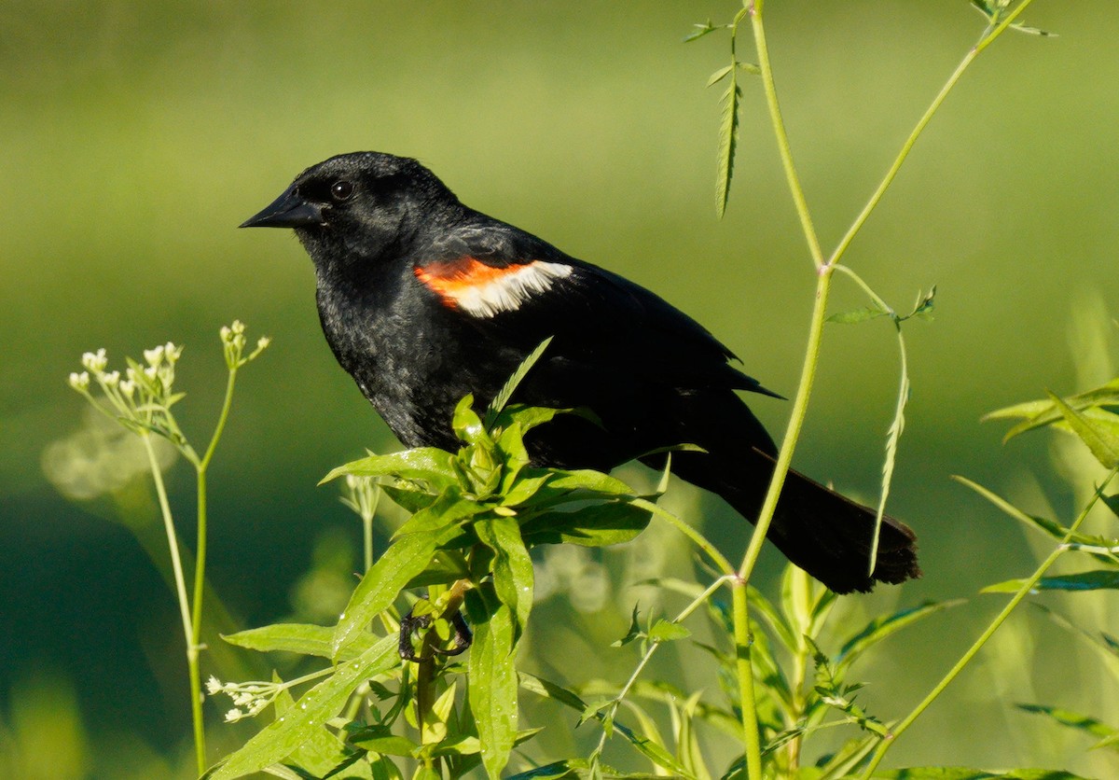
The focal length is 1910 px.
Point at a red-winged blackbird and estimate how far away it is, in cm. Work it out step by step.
Pixel: (600, 354)
Edges: (275, 202), (918, 572)
Apparent span = √((918 - 275)² + (572 - 202)²) = 742 px
Physical span ≈ 20.2 cm
Distance from the camera = focal length · physical span / apparent span = 1910 · 20.2 / 742 = 52.0 cm
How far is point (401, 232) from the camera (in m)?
0.561
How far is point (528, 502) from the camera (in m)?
0.350
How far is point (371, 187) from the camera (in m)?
0.572
